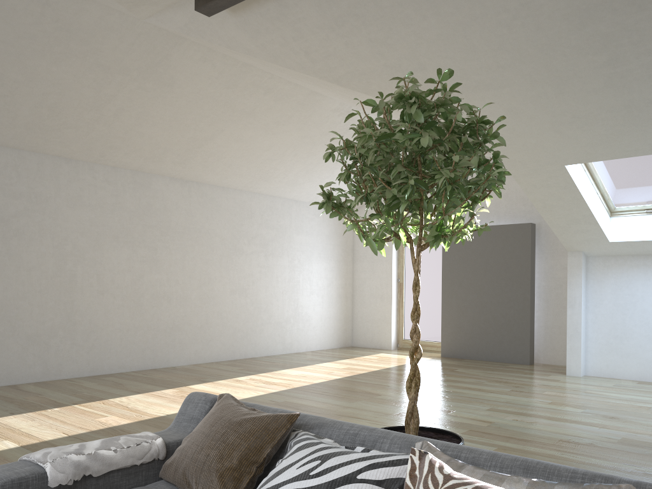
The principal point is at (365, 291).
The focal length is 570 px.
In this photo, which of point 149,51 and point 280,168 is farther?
point 280,168

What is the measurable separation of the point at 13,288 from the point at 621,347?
7.64 m

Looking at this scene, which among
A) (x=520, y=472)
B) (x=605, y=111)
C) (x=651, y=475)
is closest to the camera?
(x=520, y=472)

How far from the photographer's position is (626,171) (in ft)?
21.1

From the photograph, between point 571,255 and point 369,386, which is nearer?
point 369,386

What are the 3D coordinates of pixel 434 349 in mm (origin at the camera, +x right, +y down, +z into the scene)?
(1297, 1092, 10553)

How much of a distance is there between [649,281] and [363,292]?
5.47 metres

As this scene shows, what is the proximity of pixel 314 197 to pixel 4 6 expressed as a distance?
5980 millimetres

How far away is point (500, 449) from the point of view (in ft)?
13.6

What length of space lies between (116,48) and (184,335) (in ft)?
13.7

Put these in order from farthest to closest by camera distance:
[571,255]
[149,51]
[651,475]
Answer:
[571,255] > [149,51] > [651,475]

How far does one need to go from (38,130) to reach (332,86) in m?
3.43

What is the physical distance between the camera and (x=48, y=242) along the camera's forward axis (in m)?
6.92

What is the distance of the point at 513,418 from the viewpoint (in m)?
5.18

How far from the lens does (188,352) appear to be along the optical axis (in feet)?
27.9

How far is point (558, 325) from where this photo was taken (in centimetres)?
894

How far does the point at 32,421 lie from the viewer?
4.83 metres

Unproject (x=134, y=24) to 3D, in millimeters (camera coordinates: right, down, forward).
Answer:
(-2189, -2535, 5369)

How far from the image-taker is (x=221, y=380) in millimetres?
7108

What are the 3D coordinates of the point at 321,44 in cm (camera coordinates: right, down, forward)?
(-39, -222, 507)

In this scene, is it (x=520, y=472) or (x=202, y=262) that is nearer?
(x=520, y=472)

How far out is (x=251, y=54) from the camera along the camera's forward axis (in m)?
5.43

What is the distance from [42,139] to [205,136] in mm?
1896
